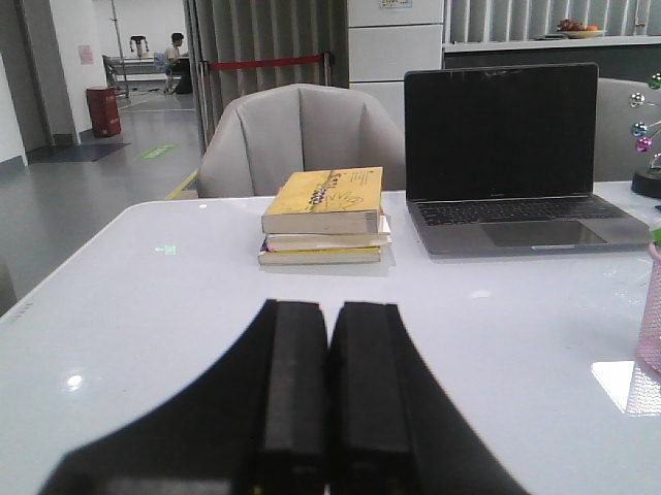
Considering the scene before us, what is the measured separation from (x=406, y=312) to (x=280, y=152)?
72.1 cm

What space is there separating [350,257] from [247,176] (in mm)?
563

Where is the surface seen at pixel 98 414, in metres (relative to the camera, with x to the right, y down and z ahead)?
(-0.178, 0.145, 0.391)

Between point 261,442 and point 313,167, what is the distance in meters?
1.12

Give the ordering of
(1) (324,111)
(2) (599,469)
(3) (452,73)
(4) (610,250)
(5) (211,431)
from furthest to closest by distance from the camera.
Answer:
(1) (324,111) > (3) (452,73) > (4) (610,250) > (2) (599,469) > (5) (211,431)

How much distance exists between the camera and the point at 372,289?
1.846ft

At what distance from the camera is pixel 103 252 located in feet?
2.28

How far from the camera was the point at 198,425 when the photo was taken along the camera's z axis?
7.1 centimetres

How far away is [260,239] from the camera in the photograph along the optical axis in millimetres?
717

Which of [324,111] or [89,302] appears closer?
[89,302]

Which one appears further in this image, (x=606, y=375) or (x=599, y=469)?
(x=606, y=375)

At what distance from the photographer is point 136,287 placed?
591 millimetres

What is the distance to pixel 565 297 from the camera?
530 mm

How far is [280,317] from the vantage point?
0.347 feet

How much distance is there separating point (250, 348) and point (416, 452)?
0.04 meters

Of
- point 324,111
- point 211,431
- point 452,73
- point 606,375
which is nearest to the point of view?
point 211,431

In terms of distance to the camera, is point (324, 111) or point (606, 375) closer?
point (606, 375)

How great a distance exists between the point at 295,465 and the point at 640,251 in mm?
676

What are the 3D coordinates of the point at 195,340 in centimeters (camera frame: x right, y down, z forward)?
(-12.9, 11.0, 48.1)

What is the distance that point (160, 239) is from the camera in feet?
2.40

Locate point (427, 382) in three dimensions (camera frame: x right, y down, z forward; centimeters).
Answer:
(1.6, 2.7, 8.6)

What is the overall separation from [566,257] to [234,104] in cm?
80.3

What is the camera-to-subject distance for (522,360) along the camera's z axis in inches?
17.01
